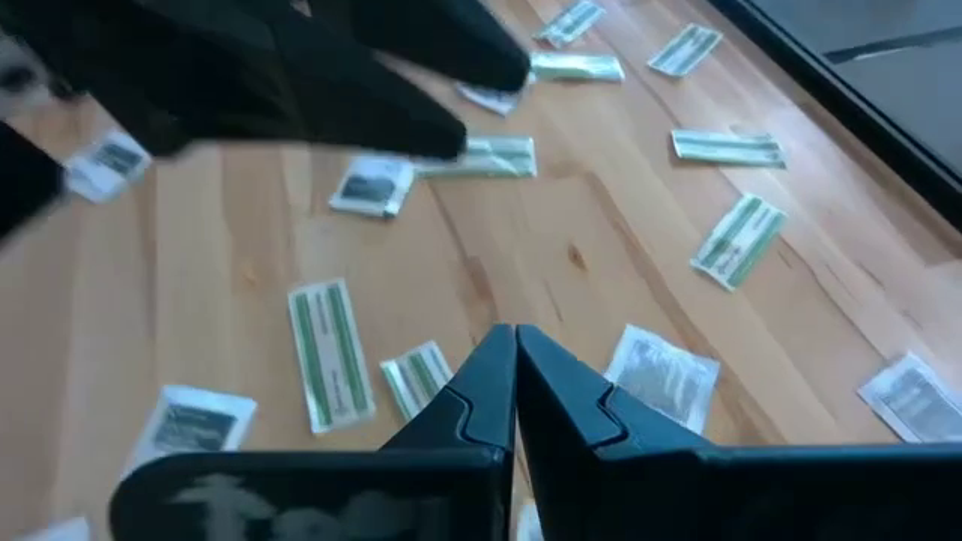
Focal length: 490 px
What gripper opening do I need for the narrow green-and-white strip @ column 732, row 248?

Approx. 34mm

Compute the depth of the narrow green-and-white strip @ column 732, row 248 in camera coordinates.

Approx. 330mm

